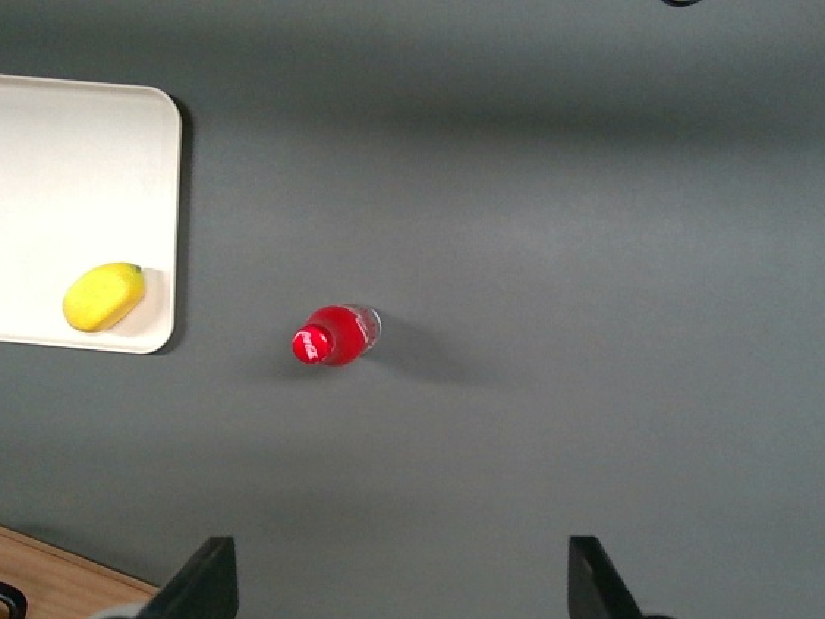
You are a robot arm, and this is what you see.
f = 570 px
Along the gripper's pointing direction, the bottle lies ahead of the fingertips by 287 mm.
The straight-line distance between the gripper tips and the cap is 264 mm.
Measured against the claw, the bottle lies left.
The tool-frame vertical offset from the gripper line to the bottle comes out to 32 mm up.
